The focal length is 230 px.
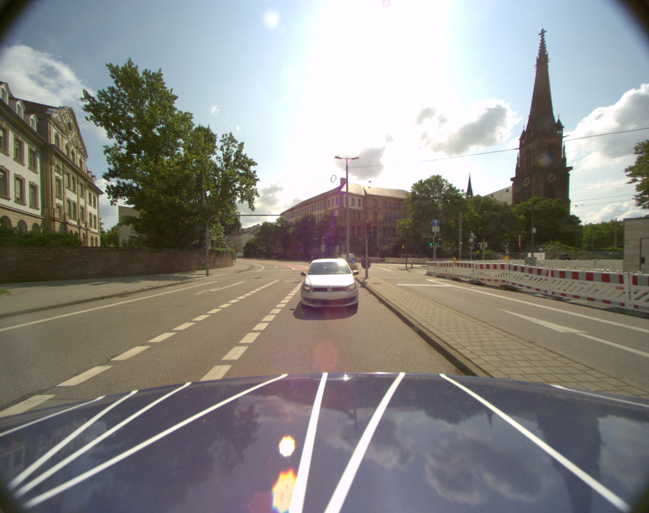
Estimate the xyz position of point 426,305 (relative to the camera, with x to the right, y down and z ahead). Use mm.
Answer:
(2921, 1348, 6638)

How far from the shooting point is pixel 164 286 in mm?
13015

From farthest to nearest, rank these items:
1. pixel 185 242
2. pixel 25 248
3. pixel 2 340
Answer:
pixel 185 242 → pixel 25 248 → pixel 2 340

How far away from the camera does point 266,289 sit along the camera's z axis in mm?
11478

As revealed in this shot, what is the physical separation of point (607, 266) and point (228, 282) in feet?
73.0

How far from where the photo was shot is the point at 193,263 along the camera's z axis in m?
23.8

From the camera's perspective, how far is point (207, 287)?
13.3 m

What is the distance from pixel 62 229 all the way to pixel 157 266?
80.0 feet

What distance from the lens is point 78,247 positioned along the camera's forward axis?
51.3ft

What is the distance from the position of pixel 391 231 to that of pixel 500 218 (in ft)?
92.5

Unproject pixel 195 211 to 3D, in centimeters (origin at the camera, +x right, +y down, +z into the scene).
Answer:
(-1168, -426, 2051)

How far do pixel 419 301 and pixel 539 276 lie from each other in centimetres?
537

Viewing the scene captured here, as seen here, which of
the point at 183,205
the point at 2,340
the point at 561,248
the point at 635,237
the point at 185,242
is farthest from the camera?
the point at 561,248

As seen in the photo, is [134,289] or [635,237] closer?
[635,237]

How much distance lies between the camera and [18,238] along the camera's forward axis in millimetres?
13740

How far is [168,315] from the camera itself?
6.78 meters

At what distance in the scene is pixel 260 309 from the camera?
722 cm

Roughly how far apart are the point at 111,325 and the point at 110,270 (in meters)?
15.2

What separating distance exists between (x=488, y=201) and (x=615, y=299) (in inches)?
2139

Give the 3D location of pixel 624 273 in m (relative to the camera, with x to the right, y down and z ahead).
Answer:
(11.52, 0.55, 8.80)

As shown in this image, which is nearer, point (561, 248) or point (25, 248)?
point (25, 248)

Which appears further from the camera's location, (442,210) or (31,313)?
(442,210)

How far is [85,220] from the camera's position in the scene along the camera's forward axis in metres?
39.8
